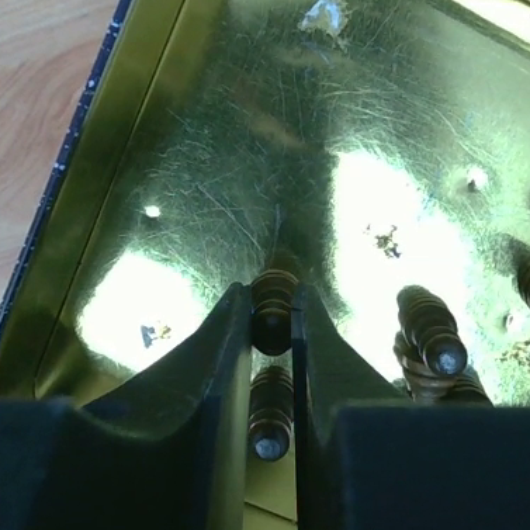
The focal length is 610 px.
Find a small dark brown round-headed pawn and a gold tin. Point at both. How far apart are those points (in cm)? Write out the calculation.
Small dark brown round-headed pawn: pixel (426, 319), depth ~ 16.7 cm
Gold tin: pixel (394, 61), depth ~ 16.5 cm
Offset in the image plane ~ 7.1 cm
Depth offset = 16.7 - 16.5 = 0.2 cm
Distance = sqrt(offset in the image plane**2 + depth offset**2) = sqrt(7.1**2 + 0.2**2) = 7.1 cm
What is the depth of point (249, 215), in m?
0.174
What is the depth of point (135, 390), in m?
0.082
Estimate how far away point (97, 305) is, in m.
0.178
